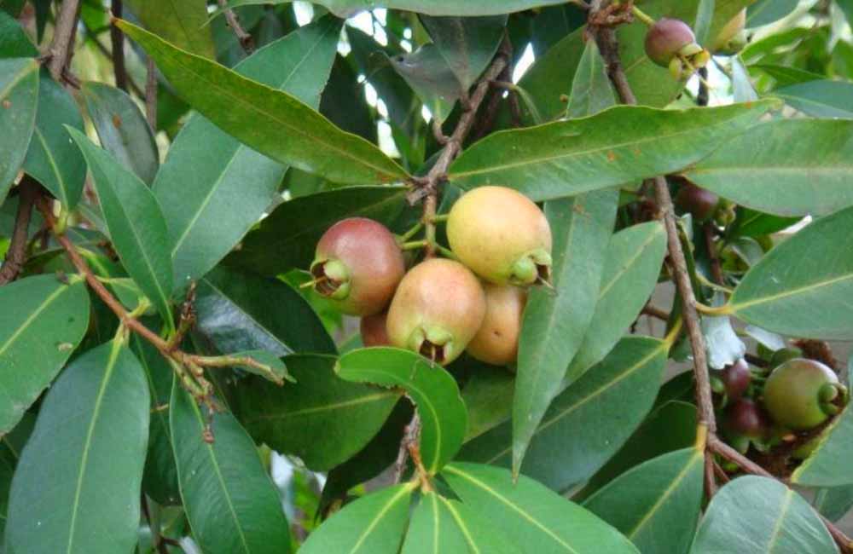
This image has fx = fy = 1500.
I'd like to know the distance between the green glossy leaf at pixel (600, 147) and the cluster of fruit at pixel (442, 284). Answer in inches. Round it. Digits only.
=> 3
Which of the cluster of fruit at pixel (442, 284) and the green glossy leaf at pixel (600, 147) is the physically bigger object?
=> green glossy leaf
